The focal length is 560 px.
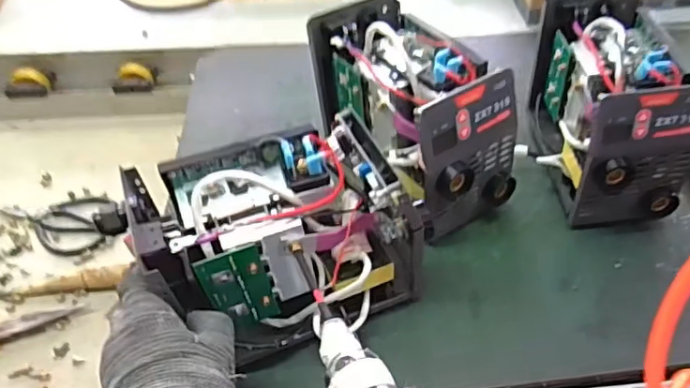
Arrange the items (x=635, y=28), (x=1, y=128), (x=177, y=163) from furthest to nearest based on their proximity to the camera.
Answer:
(x=1, y=128) > (x=635, y=28) > (x=177, y=163)

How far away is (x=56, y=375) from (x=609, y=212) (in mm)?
609

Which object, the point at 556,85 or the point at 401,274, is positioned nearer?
the point at 401,274

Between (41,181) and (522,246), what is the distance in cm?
65.2

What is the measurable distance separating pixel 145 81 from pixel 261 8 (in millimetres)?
223

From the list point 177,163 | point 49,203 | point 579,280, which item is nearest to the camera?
point 177,163

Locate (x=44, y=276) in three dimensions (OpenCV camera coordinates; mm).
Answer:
(-340, 101, 720)

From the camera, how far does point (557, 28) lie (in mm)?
631

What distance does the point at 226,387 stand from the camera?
391mm

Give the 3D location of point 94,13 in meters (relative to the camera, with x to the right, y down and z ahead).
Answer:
(-0.378, -0.274, 1.002)

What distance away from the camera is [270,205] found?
1.533 ft

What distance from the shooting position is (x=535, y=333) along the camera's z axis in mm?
517

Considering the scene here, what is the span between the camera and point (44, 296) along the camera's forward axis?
710 millimetres

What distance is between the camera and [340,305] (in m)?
0.523

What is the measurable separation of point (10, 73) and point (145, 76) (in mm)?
208

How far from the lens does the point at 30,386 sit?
62.4 centimetres

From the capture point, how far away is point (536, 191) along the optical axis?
24.79 inches

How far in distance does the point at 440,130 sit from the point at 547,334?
0.220m

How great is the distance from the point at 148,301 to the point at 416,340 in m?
0.248

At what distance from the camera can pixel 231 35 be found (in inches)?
37.72

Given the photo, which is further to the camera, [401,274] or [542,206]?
[542,206]

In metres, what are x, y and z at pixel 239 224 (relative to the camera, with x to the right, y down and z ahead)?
(-0.076, 0.025, 0.448)

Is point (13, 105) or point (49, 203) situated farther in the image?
point (13, 105)
